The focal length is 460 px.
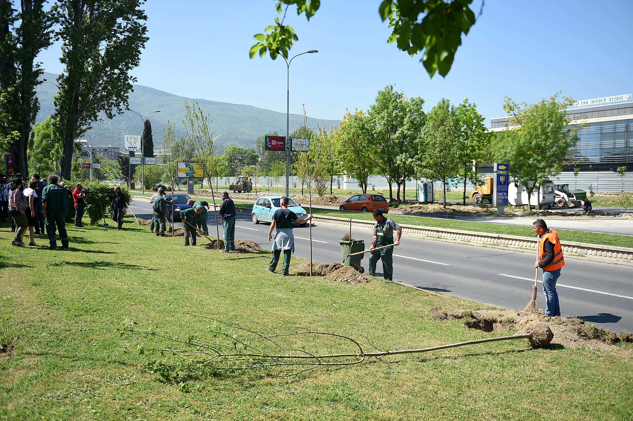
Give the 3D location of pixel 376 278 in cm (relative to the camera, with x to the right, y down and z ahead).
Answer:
(128, 147, 982)

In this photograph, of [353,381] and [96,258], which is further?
[96,258]

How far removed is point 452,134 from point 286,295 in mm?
28739

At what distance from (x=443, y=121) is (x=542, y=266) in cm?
2825

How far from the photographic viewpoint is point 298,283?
30.3 feet

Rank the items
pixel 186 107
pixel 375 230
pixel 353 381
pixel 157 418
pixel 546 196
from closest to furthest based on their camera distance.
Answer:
pixel 157 418, pixel 353 381, pixel 375 230, pixel 186 107, pixel 546 196

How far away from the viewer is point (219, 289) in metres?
8.26

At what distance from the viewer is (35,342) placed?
4855 mm

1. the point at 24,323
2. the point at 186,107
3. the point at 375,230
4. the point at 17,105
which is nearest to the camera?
the point at 24,323

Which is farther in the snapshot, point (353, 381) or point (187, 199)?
point (187, 199)

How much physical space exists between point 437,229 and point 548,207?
22.0 meters

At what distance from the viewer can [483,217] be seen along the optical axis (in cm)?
3094

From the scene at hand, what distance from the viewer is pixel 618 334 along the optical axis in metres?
6.61

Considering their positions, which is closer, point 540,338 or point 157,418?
point 157,418

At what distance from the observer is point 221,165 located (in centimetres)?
7088

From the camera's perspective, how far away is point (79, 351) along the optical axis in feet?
15.4

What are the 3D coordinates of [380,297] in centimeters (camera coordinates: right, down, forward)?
(115, 157, 821)

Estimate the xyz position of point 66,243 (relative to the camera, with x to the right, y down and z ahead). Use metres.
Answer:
(-6.40, 0.86, 11.66)

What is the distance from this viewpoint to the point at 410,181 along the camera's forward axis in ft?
200

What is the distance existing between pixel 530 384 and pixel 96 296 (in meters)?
6.06

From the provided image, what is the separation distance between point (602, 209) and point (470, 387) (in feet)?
129

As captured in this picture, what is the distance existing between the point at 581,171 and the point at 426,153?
43703 millimetres

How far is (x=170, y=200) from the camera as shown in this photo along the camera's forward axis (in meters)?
20.1
